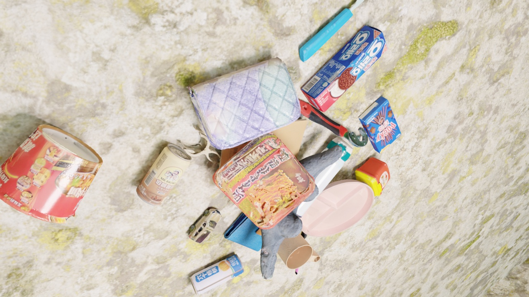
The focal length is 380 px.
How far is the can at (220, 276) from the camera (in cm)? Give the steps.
Edge pixels: (193, 286), (241, 262)
Actual span parallel to the image plane ≈ 13.9 cm
Span in the image = √((241 - 193)² + (286 - 262)²) = 54 px
Distance from the camera = focal length × actual span / span in the image = 380 × 13.9 / 54 = 97.8 cm
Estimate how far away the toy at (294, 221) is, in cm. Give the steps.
Edge pixels: (336, 145), (263, 278)
Actual span parallel to the image plane ≈ 36.2 cm
Span in the image = √((336 - 263)² + (278 - 145)²) = 152 px
Distance from the camera = focal length × actual span / span in the image = 380 × 36.2 / 152 = 90.5 cm
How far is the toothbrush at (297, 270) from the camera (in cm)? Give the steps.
Edge pixels: (304, 233), (297, 274)
Actual span parallel to the image plane ≈ 12.8 cm
Span in the image = √((304 - 297)² + (274 - 233)²) = 42 px
Distance from the camera = focal length × actual span / span in the image = 380 × 12.8 / 42 = 115.8 cm
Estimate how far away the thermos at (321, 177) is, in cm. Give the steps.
Edge pixels: (346, 142), (295, 212)
Actual span parallel to the image plane ≈ 22.3 cm
Span in the image = √((346 - 295)² + (212 - 142)²) = 87 px
Distance from the camera = focal length × actual span / span in the image = 380 × 22.3 / 87 = 97.4 cm
